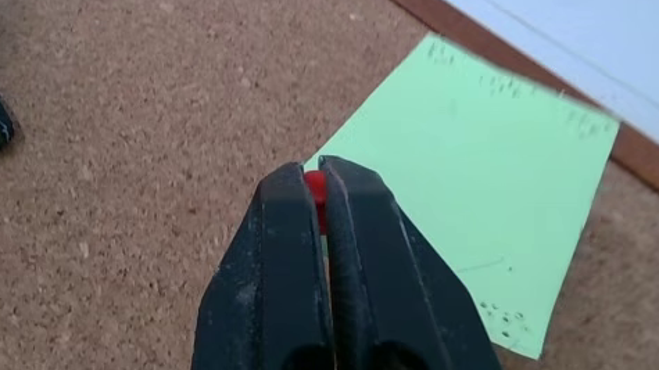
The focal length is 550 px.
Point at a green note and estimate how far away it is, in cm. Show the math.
Pixel: (491, 158)
Endpoints: (388, 77), (573, 247)
Size in pixels = sqrt((573 - 388)^2 + (247 - 77)^2) = 251 px
Real size: about 7.0 cm
Distance = focal length * real size / size in pixels = 550 * 7.0 / 251 = 15.3 cm
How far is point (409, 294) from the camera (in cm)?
6.4
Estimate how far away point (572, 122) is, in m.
0.163
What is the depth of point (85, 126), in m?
0.168
